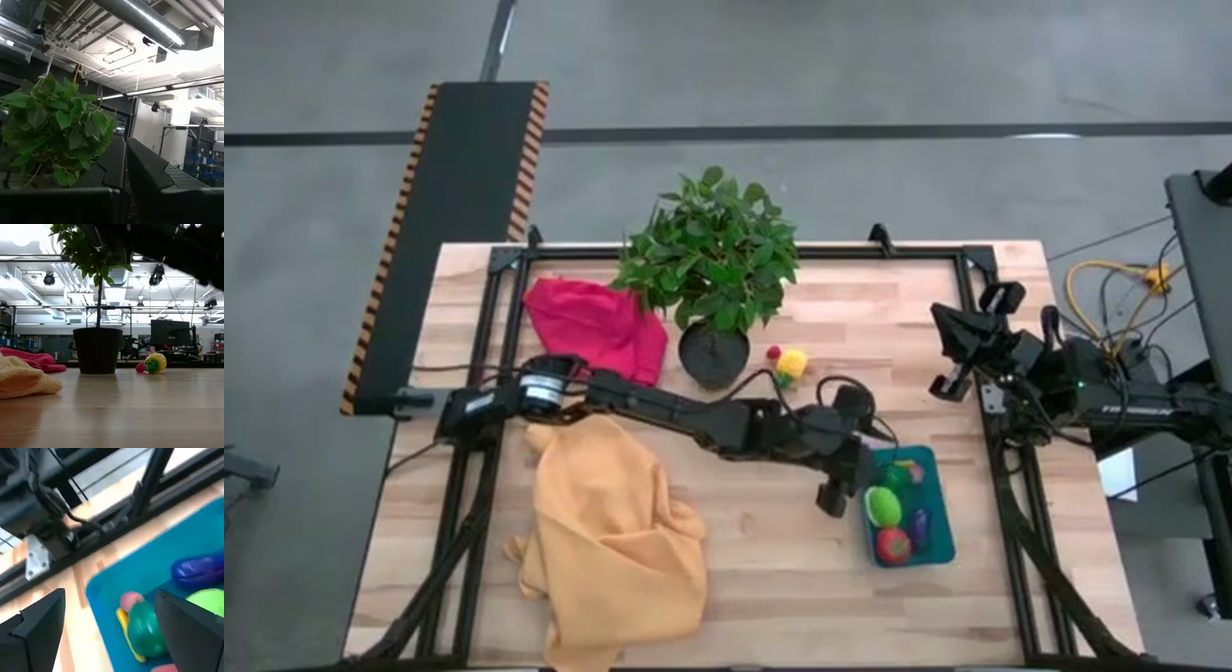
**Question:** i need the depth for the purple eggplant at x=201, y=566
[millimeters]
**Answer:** The depth is 221 mm.

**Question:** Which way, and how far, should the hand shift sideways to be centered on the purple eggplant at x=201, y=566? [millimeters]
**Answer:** Roughly 110 mm right.

